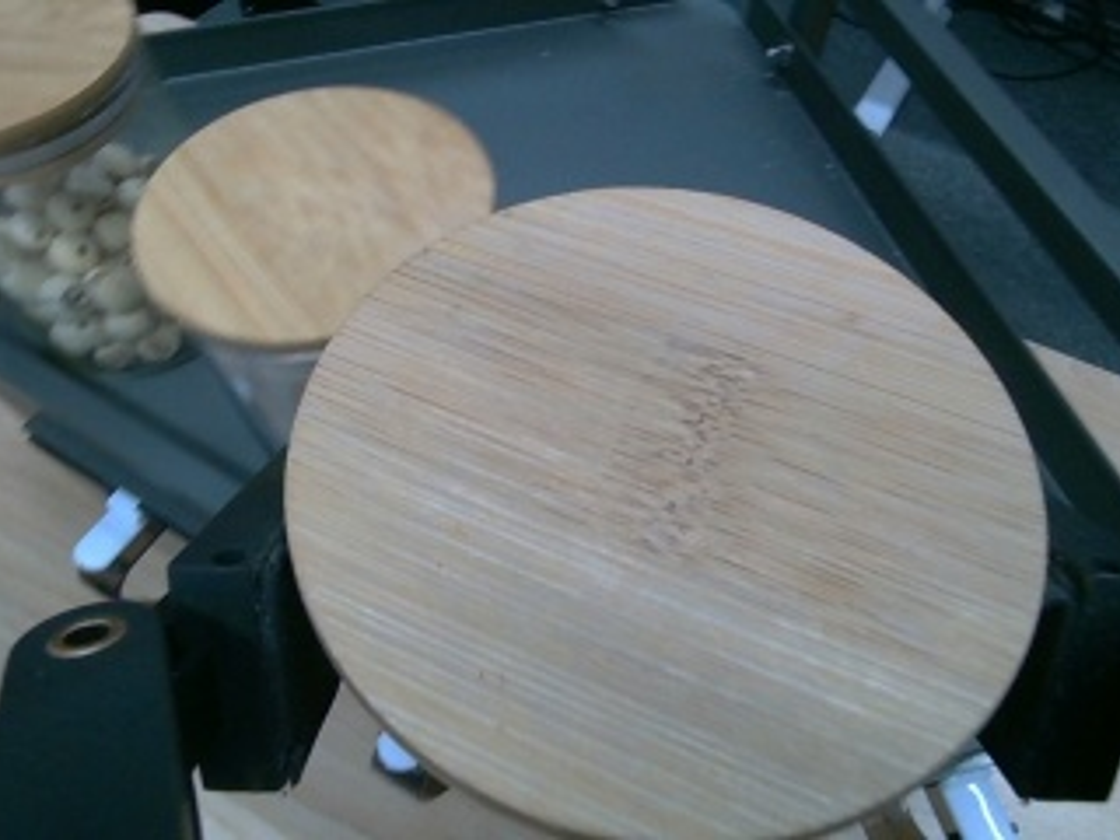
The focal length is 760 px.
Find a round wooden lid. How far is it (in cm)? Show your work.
Location: (666, 505)
Edges: (288, 512), (1041, 512)
Apparent span = 1041 - 288 = 753 px
Real span ~ 6.5 cm
Distance = focal length * real span / apparent span = 760 * 6.5 / 753 = 6.6 cm
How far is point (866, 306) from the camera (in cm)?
7.5
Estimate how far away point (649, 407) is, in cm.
7.0
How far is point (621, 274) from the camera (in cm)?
7.7
